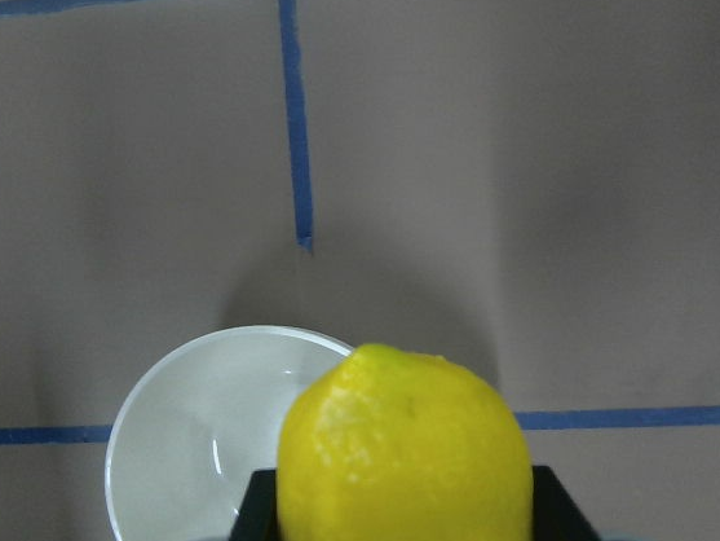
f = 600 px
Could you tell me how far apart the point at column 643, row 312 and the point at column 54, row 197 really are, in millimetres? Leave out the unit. 320
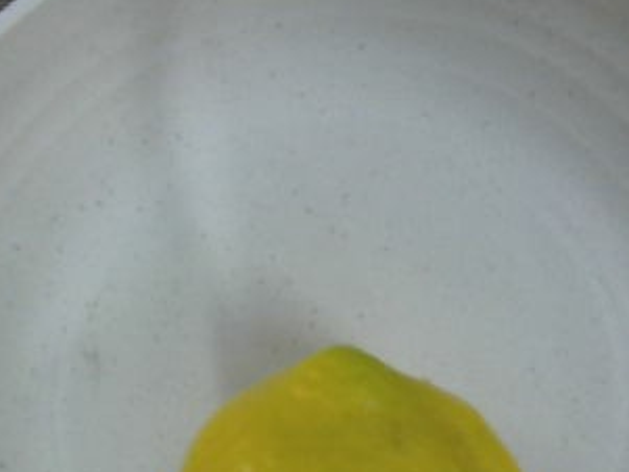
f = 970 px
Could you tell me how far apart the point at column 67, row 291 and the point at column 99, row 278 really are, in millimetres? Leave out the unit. 7
